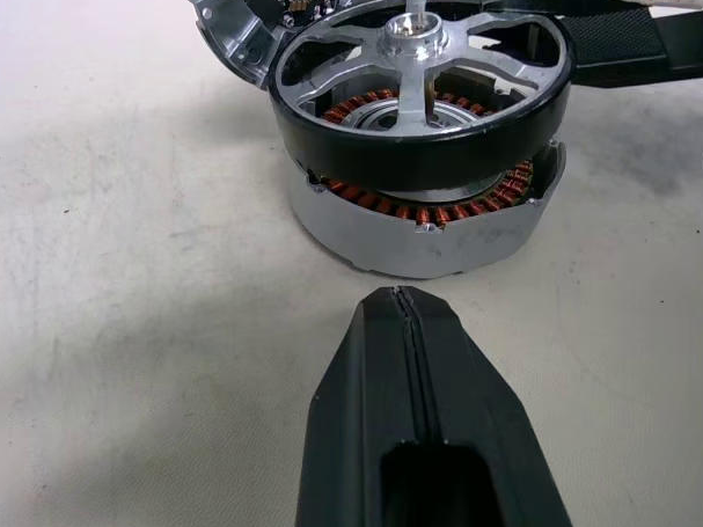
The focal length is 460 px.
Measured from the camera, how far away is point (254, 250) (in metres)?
0.15

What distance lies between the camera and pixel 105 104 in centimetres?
20.7

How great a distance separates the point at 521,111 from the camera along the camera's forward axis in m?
0.10

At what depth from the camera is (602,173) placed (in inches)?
7.21

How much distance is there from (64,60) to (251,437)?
224mm

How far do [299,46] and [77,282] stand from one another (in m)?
0.10

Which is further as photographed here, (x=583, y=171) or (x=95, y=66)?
(x=95, y=66)

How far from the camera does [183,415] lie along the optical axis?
0.12 metres

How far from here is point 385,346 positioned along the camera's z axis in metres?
0.07

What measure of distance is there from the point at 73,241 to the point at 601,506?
17.2 cm

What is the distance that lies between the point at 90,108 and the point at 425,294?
18.8 cm

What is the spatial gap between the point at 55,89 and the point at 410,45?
0.18 metres

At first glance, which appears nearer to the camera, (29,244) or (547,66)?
(547,66)

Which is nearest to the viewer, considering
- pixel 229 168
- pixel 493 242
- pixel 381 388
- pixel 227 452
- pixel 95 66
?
pixel 381 388

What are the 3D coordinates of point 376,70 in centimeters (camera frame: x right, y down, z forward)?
(0.7, -5.7, 13.3)

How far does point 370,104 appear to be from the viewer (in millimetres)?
162

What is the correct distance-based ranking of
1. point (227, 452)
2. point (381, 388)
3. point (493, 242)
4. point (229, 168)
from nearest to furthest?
point (381, 388), point (227, 452), point (493, 242), point (229, 168)

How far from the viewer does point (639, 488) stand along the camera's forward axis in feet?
0.35

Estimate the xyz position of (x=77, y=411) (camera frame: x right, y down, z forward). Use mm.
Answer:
(-71, 38, 117)

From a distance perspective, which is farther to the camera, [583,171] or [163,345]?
[583,171]

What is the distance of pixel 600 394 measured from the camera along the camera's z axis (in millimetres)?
121

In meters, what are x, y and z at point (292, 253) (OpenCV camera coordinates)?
(-0.020, -0.003, 0.152)

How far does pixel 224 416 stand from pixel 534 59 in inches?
5.14
